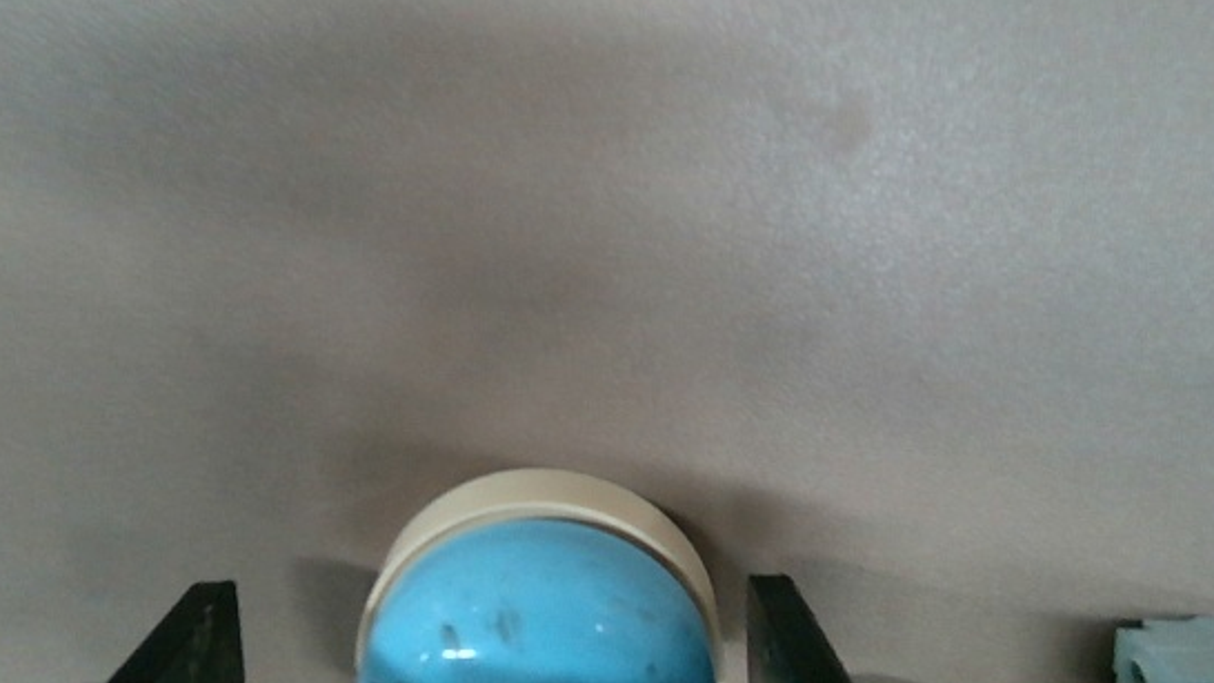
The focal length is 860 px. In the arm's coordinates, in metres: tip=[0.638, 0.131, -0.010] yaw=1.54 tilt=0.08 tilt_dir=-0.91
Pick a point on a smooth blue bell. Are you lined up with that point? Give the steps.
Smooth blue bell: at (534, 644)
Where the gripper would land: (493, 592)
Gap right in the image: about 0.011 m
Gap up in the image: about 0.014 m, ignoring height (the point only appears below the landing spot because of the viewpoint)
Image right, in the arm's axes = (cos(yaw), sin(yaw)) = (cos(1.54), sin(1.54)) = (0.031, 1.000)
Image up, in the arm's axes = (-sin(yaw), cos(yaw)) = (-1.000, 0.031)
Move = gap right * image right + gap up * image up = 0.011 * (0.031, 1.000) + 0.014 * (-1.000, 0.031) = (-0.014, 0.011) m
Goal = tip + move = (0.638, 0.131) + (-0.014, 0.011) = (0.624, 0.142) m
Length of the move = sqrt((-0.014)^2 + 0.011^2) = 0.018 m
Lined up (within 0.02 m)? 0.018 < 0.02, so yes
